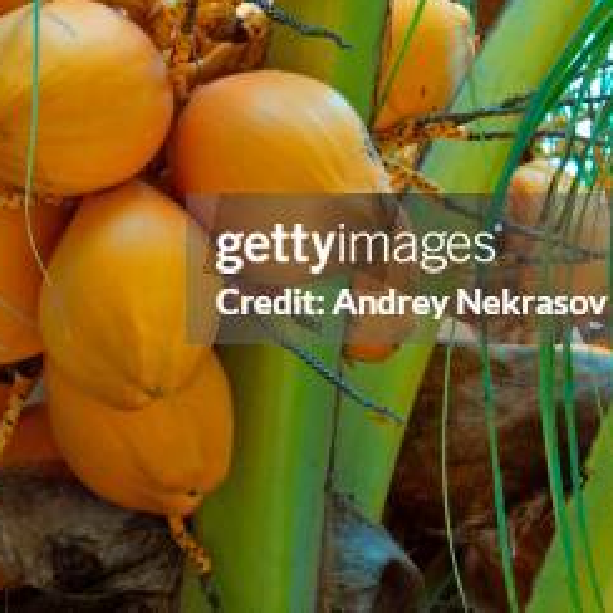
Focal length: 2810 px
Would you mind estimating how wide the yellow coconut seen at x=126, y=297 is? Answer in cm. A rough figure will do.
20 centimetres
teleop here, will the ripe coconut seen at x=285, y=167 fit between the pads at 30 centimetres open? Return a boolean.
true
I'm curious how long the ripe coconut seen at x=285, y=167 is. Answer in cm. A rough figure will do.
29 centimetres
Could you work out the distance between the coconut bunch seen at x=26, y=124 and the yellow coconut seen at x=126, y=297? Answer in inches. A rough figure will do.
7 inches
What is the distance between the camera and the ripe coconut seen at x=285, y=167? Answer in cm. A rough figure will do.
253 centimetres
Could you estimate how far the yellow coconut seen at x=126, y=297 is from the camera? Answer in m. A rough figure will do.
2.51 metres
